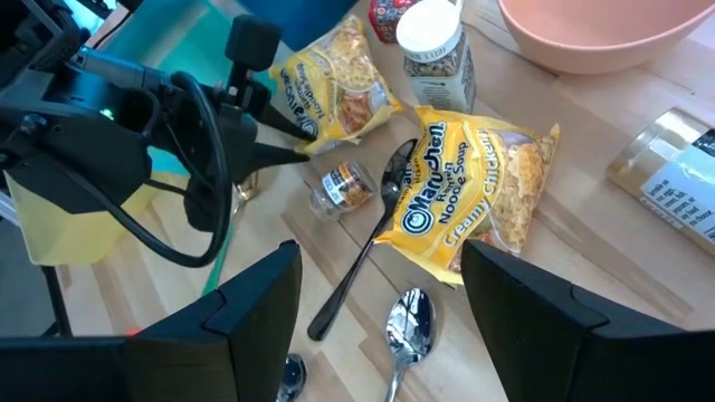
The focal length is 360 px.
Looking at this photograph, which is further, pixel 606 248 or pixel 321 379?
pixel 321 379

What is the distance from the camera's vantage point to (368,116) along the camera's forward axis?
33.7 cm

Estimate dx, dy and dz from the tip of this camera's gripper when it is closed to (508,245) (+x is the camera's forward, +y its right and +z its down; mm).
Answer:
(146, 97, 13)

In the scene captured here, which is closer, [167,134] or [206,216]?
[167,134]

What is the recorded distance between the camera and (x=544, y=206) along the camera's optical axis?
0.289m

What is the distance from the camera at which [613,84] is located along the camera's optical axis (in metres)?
0.294

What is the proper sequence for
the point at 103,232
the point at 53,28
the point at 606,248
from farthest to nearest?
the point at 103,232
the point at 606,248
the point at 53,28

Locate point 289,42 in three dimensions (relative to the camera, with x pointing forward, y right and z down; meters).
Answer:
(0.414, -0.075, -0.179)

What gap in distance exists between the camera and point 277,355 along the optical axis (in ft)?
0.271

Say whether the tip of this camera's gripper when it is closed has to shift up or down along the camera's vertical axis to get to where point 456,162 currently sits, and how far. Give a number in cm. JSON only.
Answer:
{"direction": "up", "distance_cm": 4.6}

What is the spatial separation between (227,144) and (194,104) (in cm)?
3.9

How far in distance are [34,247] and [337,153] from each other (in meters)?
0.397

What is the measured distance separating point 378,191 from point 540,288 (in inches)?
10.96

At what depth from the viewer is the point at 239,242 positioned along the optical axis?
401mm

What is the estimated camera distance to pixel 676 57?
28.2 cm

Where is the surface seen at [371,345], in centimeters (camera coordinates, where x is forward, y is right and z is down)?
(31.2, 1.4, 12.5)

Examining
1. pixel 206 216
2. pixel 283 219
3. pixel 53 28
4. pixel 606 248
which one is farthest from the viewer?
pixel 283 219

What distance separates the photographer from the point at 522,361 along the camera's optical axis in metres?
0.077

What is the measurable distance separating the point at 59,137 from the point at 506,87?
33.2cm

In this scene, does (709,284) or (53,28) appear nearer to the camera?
(53,28)

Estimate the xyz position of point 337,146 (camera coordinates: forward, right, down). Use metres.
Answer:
(0.384, -0.018, -0.055)

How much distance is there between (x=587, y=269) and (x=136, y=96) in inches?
13.39

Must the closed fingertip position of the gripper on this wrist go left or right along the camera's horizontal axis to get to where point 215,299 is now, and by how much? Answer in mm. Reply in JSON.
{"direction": "left", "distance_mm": 38}

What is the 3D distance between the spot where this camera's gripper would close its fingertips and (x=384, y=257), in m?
0.224

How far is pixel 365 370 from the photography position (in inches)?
12.12

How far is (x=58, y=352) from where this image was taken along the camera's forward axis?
3.4 centimetres

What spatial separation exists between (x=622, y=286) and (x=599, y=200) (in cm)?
6.4
